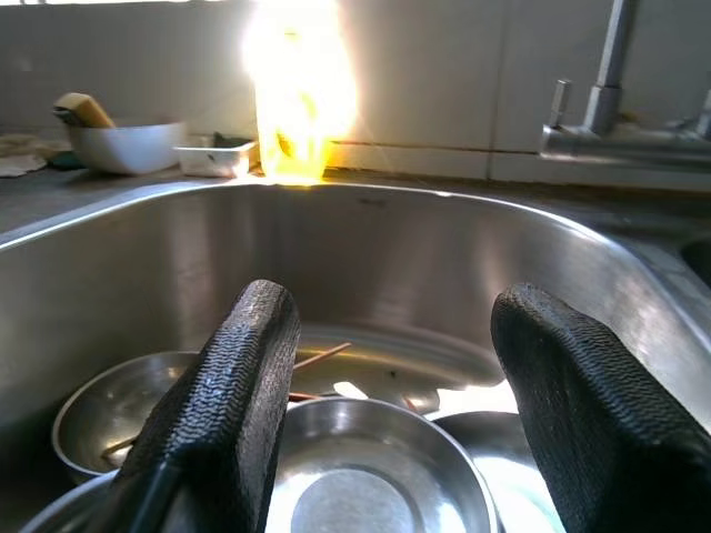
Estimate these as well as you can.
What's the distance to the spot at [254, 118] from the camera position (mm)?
573 millimeters
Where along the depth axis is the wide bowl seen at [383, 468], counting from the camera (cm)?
32.2 centimeters
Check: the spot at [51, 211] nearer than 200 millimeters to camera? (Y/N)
N
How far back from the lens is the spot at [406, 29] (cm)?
48.6 centimeters
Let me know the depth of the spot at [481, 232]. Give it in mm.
460 millimeters
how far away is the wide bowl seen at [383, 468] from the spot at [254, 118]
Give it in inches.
17.4 inches
